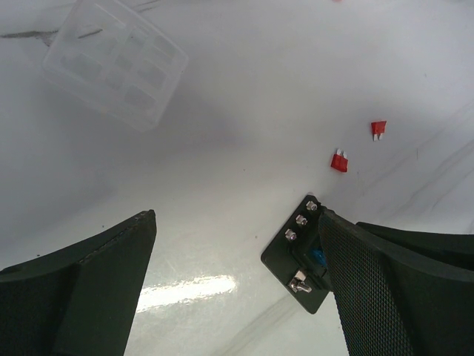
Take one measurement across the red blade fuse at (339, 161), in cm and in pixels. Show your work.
Actual span ≈ 2.0 cm
Edge pixels: (339, 149), (339, 170)
Span in pixels = 170 − 149 = 21 px
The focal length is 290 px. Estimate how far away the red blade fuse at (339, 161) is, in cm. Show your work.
Depth = focal length × actual span ÷ span in pixels = 290 × 2.0 ÷ 21 = 27.6 cm
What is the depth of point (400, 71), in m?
0.306
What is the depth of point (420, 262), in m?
0.082
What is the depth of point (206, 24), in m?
0.187
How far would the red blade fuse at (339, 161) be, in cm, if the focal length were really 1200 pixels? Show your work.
Depth = focal length × actual span ÷ span in pixels = 1200 × 2.0 ÷ 21 = 114.3 cm
